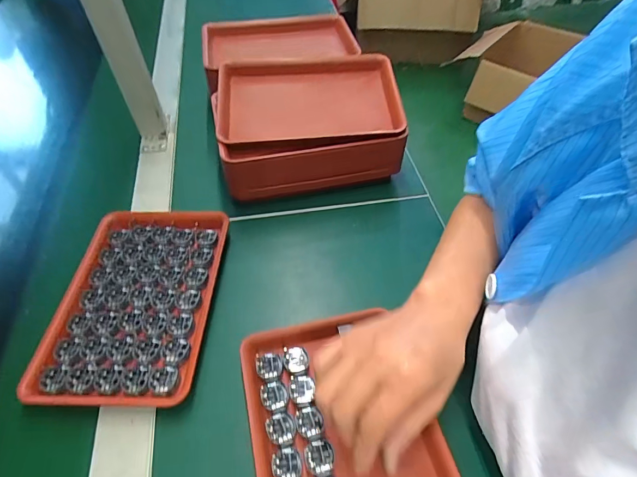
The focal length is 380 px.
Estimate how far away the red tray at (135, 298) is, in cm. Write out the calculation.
Endpoints: (18, 400), (225, 214)
Real size ≈ 29.8 cm
Apparent size = √((225 - 18)² + (400 - 214)²) = 278 px
Distance from the camera = focal length · real size / apparent size = 380 · 29.8 / 278 = 40.7 cm
